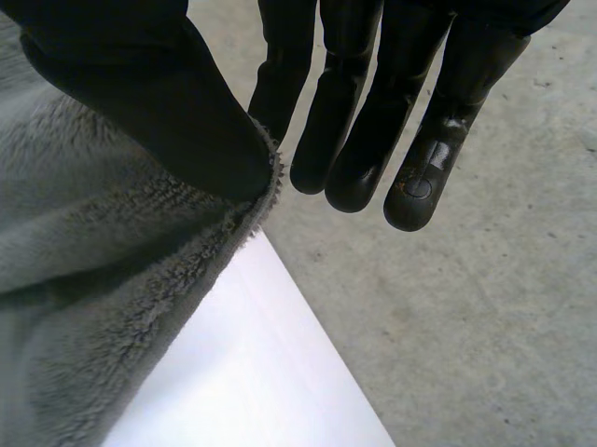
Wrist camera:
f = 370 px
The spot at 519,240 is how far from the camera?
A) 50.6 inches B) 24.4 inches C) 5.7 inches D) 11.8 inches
B
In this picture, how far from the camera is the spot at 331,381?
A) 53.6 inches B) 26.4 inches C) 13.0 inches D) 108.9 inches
B
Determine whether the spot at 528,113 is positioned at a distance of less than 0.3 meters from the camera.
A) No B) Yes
A
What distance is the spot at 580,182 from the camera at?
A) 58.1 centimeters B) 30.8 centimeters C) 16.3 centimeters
A
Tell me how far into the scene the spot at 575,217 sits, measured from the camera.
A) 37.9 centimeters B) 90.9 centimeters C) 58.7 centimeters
C
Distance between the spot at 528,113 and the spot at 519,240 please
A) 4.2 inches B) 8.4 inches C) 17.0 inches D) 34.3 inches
B
